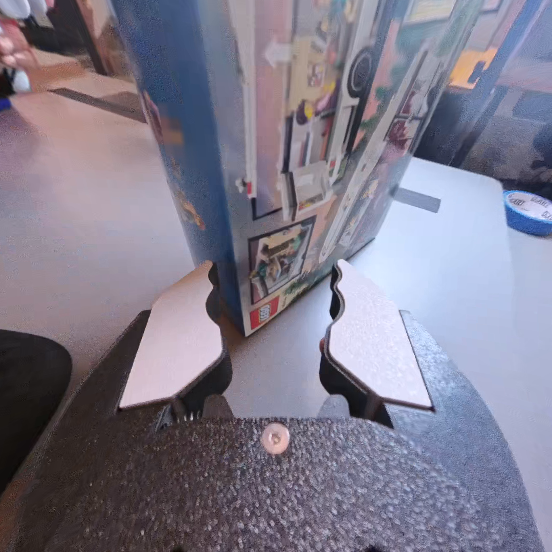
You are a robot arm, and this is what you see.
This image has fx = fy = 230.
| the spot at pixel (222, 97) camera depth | 3 inches |
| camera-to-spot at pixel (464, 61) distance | 44 inches |
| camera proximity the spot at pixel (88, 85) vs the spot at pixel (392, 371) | the spot at pixel (392, 371) |
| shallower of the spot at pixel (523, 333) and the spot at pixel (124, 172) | the spot at pixel (523, 333) |
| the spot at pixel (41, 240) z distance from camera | 11 inches |
